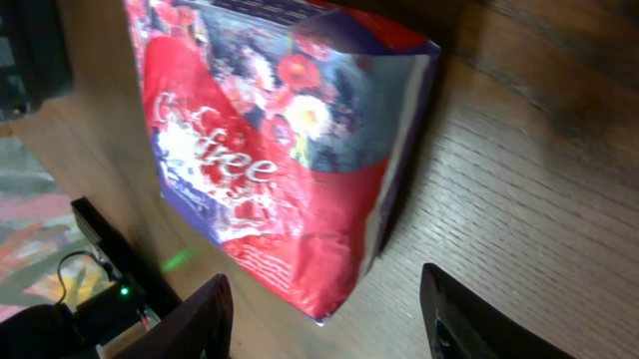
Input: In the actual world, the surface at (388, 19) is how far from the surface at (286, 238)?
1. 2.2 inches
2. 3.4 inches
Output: 2. 3.4 inches
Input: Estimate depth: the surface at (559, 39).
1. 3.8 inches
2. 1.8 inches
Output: 1. 3.8 inches
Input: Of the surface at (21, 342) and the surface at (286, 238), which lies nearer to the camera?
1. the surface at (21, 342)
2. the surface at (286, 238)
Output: 2. the surface at (286, 238)
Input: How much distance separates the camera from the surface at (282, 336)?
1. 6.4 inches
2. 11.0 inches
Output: 2. 11.0 inches
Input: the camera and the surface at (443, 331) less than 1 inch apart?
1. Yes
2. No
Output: 2. No
